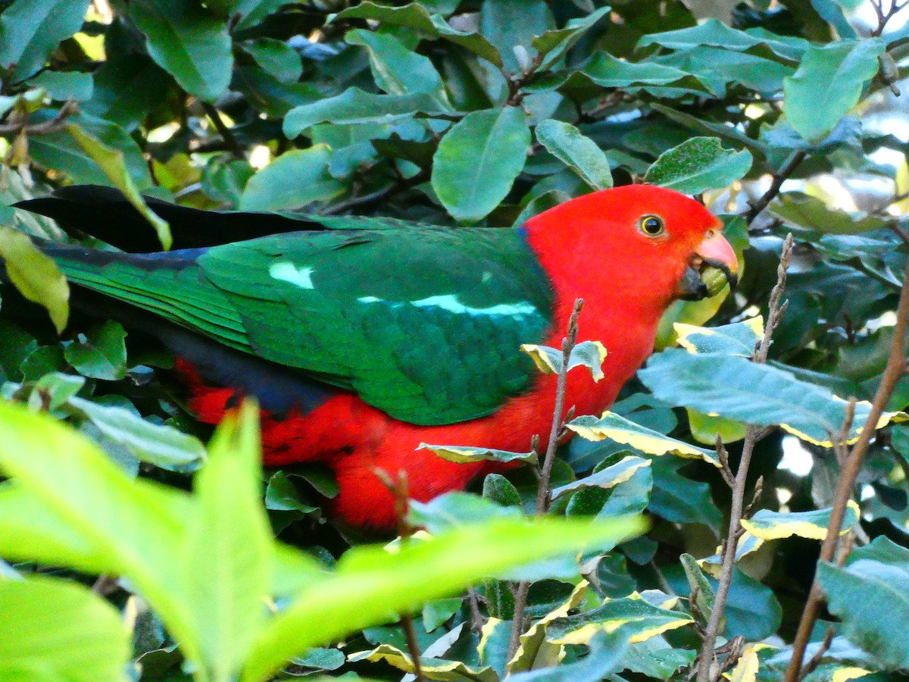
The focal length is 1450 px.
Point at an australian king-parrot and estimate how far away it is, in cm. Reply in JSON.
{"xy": [390, 321], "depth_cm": 57.4}
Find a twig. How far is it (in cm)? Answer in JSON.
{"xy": [546, 467], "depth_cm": 42.5}
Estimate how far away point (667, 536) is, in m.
0.598
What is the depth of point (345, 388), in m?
0.571
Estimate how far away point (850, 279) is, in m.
0.625
